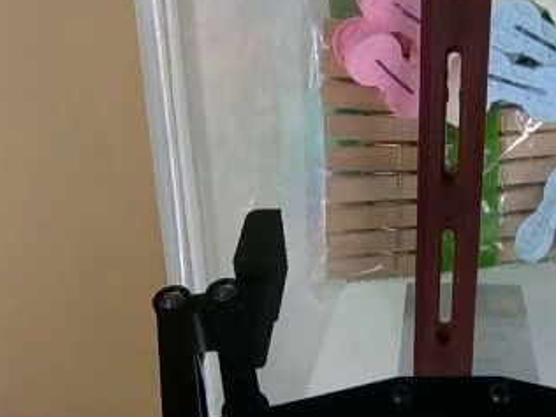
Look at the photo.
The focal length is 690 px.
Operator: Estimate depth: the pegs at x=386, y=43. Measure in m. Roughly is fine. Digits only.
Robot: 0.30
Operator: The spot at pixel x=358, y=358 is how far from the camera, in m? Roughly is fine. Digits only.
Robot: 0.36
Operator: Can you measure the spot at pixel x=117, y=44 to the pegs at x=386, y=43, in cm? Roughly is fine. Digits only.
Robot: 20
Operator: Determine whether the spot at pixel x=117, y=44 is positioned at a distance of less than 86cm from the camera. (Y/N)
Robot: Y.
